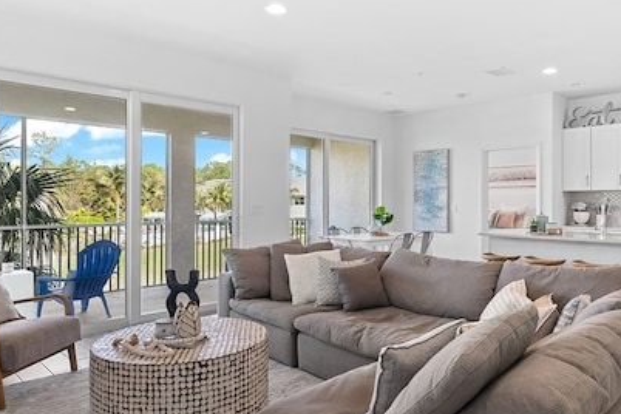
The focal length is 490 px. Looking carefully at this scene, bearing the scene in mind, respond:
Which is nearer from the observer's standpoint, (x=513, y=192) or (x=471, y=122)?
(x=471, y=122)

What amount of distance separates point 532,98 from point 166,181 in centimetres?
506

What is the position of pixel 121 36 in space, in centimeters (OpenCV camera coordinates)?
(-176, -160, 480)

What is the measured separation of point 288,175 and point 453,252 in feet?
10.7

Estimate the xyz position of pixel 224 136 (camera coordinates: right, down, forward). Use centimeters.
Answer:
(-95, -80, 568)

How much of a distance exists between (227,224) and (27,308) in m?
2.04

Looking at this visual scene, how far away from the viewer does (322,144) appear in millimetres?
7624

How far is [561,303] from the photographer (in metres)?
2.75

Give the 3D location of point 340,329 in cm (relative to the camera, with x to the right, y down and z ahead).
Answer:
(20, 80, 320)

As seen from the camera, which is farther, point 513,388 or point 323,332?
point 323,332

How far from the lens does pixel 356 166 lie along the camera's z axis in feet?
26.8

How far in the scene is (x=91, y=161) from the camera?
4.89 meters

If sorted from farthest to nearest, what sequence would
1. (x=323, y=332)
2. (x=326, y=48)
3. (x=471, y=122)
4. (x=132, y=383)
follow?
(x=471, y=122) → (x=326, y=48) → (x=323, y=332) → (x=132, y=383)

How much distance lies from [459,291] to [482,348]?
211 cm

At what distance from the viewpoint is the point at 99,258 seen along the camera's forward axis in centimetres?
478

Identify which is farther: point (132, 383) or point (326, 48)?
point (326, 48)

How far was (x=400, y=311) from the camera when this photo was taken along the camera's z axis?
3.57 metres

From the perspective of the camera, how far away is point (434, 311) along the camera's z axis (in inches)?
135

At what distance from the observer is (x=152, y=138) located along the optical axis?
5.19 meters

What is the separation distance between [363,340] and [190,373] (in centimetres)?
111

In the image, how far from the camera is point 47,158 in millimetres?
4663

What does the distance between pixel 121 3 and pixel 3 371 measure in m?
2.75

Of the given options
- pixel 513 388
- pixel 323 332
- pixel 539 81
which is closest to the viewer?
pixel 513 388
